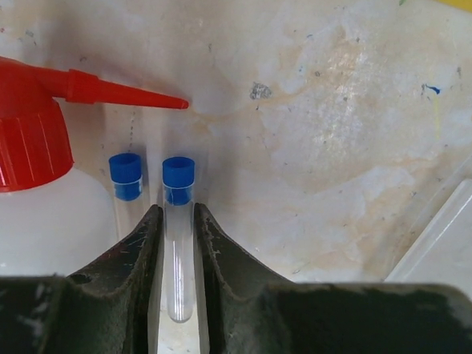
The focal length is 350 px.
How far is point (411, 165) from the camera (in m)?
0.129
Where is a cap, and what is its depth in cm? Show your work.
Position in the image: (124, 162)
Opposite edges: (125, 153), (125, 200)
Size in the image = 200 - 153 = 47 px
Real size: about 1.9 cm
Depth = focal length * real size / size in the image = 350 * 1.9 / 47 = 14.1 cm
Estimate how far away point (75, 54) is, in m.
0.131
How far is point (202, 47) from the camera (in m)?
0.123
